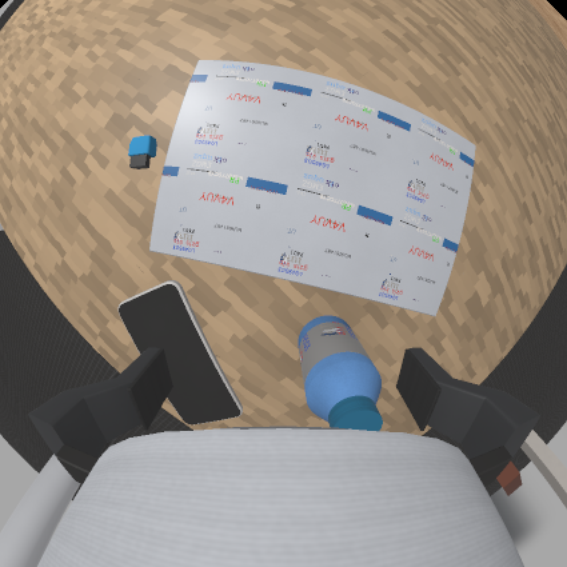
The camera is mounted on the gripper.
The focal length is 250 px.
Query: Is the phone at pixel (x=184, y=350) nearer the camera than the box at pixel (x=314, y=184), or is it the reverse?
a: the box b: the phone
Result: a
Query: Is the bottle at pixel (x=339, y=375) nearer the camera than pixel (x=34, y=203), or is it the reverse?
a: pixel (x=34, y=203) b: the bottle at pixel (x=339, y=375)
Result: b
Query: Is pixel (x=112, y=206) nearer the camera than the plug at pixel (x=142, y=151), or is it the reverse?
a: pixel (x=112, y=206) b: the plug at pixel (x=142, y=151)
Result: b
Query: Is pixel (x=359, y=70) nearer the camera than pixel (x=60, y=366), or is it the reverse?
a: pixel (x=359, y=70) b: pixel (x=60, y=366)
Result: a
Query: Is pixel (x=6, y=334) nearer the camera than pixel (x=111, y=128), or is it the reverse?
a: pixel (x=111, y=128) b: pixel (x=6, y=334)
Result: a
